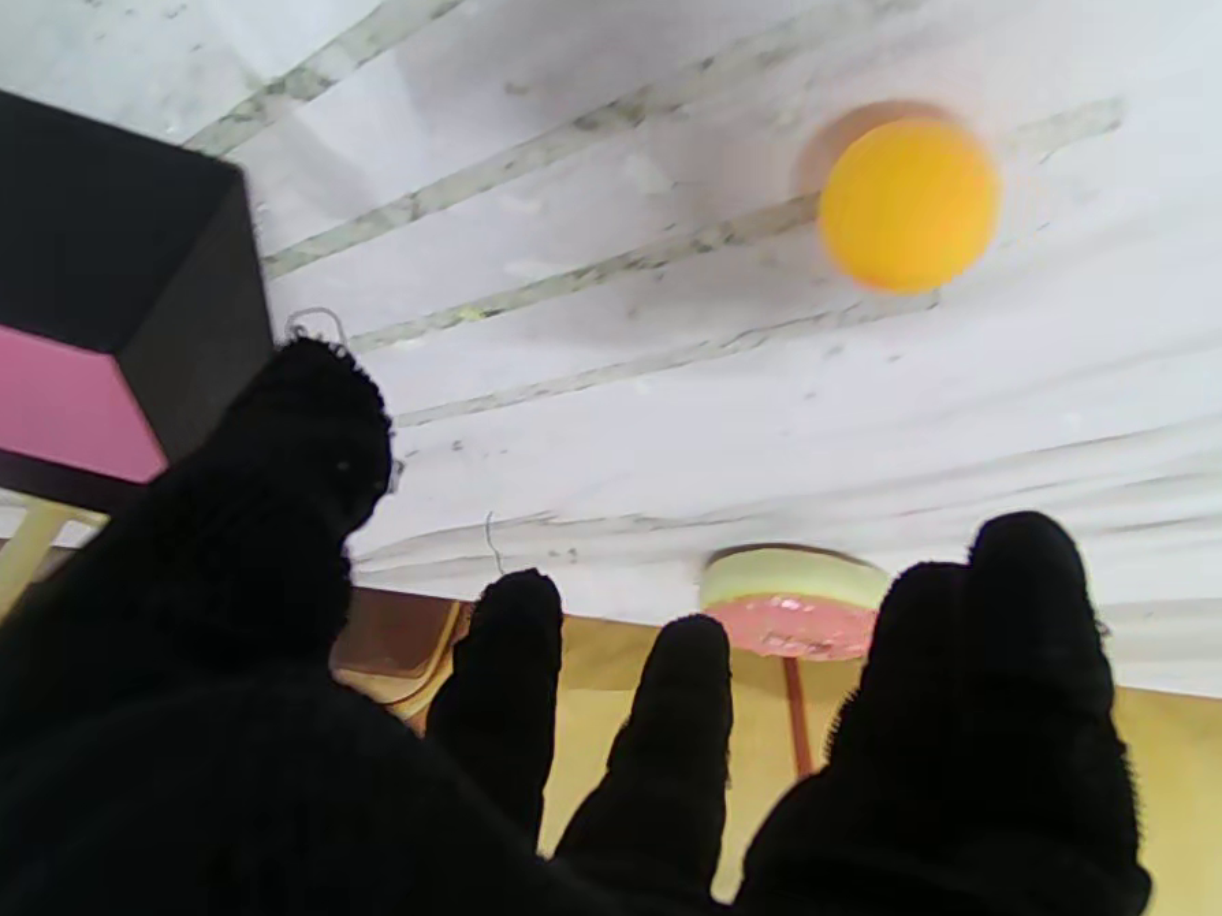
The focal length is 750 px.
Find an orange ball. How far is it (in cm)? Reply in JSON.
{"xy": [909, 196], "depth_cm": 16.5}
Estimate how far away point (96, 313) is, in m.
0.19
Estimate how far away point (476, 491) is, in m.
0.38
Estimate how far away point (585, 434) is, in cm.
32.0
